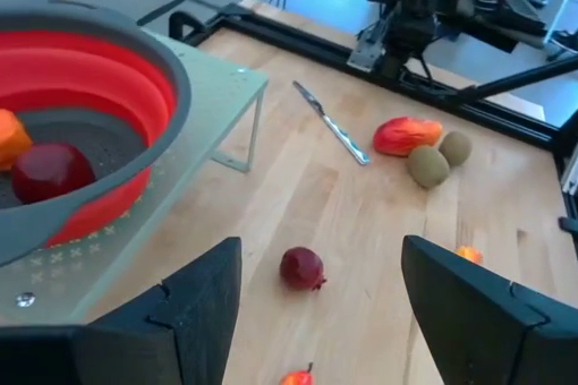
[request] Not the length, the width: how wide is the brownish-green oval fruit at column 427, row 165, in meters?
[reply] 0.064 m.
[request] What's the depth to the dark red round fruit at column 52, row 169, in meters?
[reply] 0.224 m.
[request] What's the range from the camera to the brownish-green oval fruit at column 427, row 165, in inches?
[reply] 22.1 in.
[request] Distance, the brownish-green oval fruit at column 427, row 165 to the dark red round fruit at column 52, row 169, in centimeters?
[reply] 49.4 cm.
